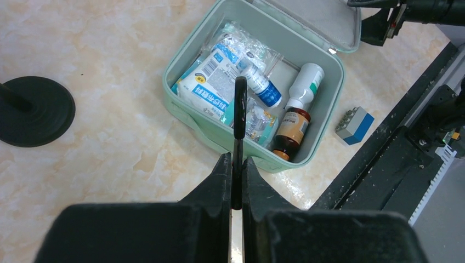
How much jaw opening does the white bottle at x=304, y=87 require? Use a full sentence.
The physical width of the white bottle at x=304, y=87 comes out to 4.4 centimetres.
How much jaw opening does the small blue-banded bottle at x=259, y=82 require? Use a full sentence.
The physical width of the small blue-banded bottle at x=259, y=82 comes out to 3.4 centimetres.
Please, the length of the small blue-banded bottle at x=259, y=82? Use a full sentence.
The span of the small blue-banded bottle at x=259, y=82 along its longest direction is 8.7 centimetres.
